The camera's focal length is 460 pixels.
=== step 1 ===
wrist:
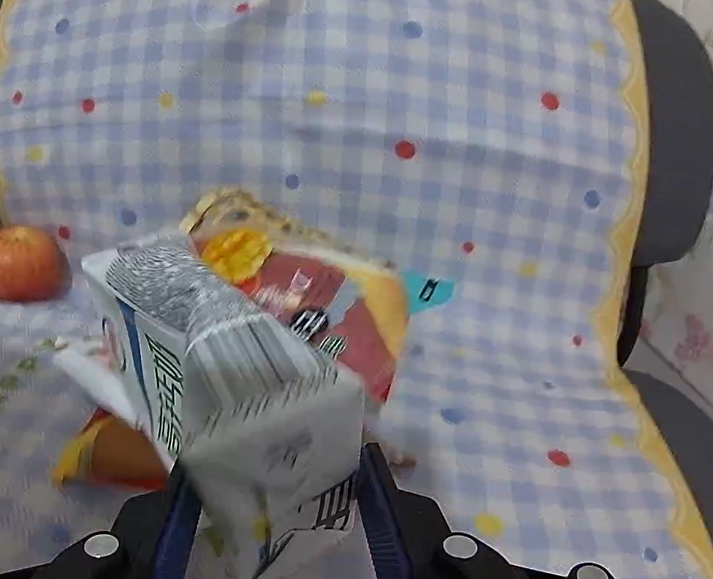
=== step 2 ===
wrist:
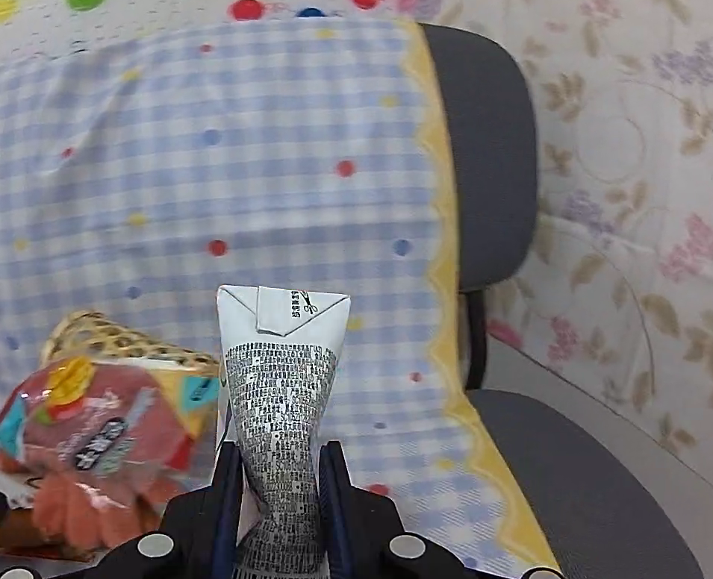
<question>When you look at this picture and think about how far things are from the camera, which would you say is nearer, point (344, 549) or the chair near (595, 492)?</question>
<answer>point (344, 549)</answer>
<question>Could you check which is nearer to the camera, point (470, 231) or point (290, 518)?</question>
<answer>point (290, 518)</answer>
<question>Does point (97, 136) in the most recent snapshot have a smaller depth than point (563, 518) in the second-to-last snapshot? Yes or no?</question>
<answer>no</answer>
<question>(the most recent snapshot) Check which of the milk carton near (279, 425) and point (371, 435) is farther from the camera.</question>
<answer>point (371, 435)</answer>
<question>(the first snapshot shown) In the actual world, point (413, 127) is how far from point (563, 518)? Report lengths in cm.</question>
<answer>27.2 centimetres</answer>
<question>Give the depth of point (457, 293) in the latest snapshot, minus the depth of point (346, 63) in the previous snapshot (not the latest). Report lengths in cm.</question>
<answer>11.2 centimetres</answer>
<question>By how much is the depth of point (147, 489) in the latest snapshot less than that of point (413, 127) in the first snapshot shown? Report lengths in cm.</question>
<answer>10.3 centimetres</answer>
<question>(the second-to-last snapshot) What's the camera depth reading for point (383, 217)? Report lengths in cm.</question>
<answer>35.5 centimetres</answer>
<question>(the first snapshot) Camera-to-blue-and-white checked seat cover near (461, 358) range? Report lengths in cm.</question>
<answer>33.2 centimetres</answer>
